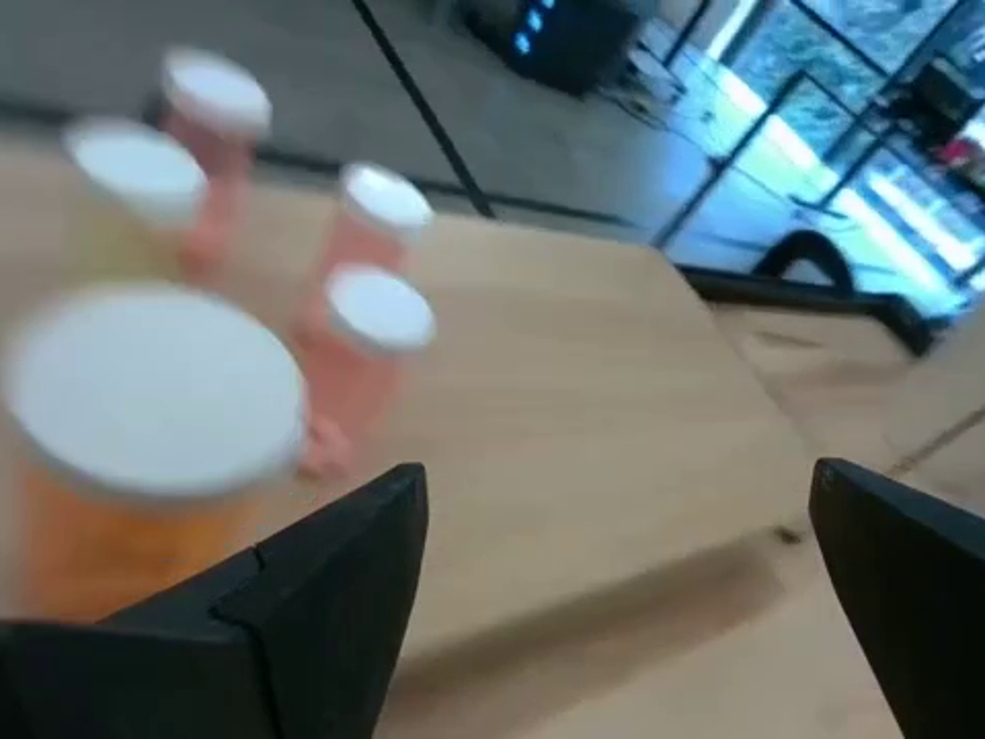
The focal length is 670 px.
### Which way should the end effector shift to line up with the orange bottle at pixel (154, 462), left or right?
left

